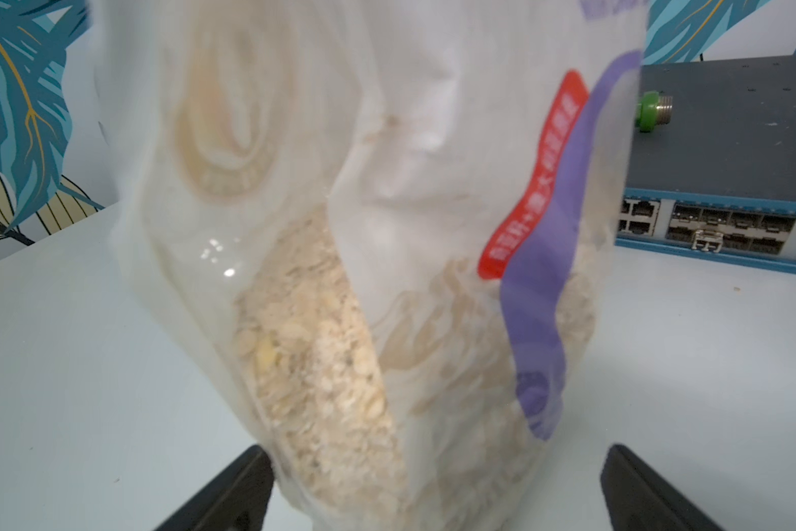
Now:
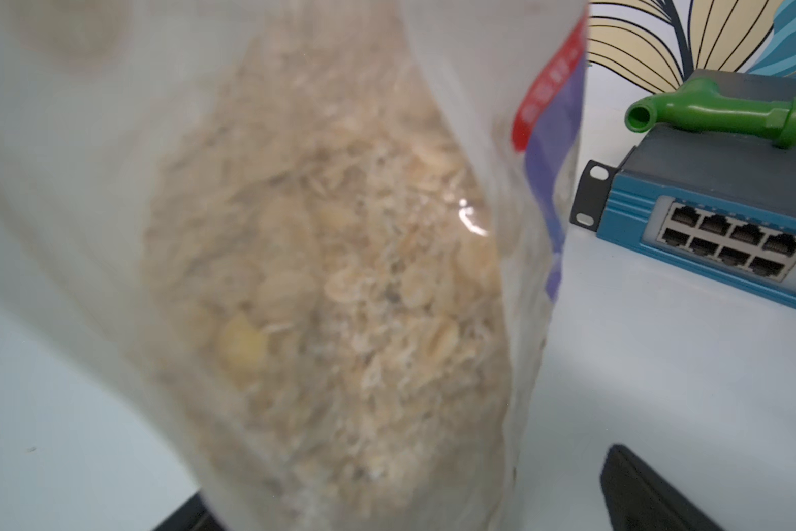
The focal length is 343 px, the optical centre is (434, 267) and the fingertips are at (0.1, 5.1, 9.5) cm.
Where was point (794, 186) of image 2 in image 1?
[648, 163]
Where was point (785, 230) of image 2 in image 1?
[642, 199]
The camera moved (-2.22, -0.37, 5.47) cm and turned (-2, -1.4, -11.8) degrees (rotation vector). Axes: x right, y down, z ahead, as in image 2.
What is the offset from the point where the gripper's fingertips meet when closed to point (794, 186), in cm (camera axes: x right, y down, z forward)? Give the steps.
Match in image 1: (648, 163)
Lens distortion: small
With the camera's turn undone = (648, 163) rotated by (2, 1.4, 11.8) degrees = (680, 196)
Shift in x = 680 - 794 = -114 px
Pixels from centre = 680 - 434 = 246 px
Depth = (focal length * move right - pixels from centre * move ahead) / shift = (343 * (-2.22) - 246 * 5.47) / (-114) = (-761.46 - 1345.62) / (-114) = -2107.08 / (-114) = 18.5 cm
Right of the camera: about 19.5 cm
Down from the camera: about -4.1 cm
From the fingertips = (right, down, depth) - fingertips = (19.5, -4.1, 18.5) - (0.1, 5.1, 9.5) = (19.4, -9.2, 9.0) cm
Would the fingertips close on that exact spot? no
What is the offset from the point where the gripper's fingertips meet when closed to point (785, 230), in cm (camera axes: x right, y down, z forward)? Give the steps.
Match in image 1: (642, 199)
Lens distortion: small
With the camera's turn undone = (642, 199) rotated by (2, 1.4, 11.8) degrees = (666, 231)
Shift in x = 666 - 785 = -119 px
Pixels from centre = 666 - 434 = 232 px
Depth = (focal length * move right - pixels from centre * move ahead) / shift = (343 * (-2.22) - 232 * 5.47) / (-119) = (-761.46 - 1269.04) / (-119) = -2030.5 / (-119) = 17.1 cm
Right of the camera: about 17.6 cm
Down from the camera: about -1.7 cm
From the fingertips = (right, down, depth) - fingertips = (17.6, -1.7, 17.1) - (0.1, 5.1, 9.5) = (17.5, -6.8, 7.6) cm
Would the fingertips close on that exact spot? no
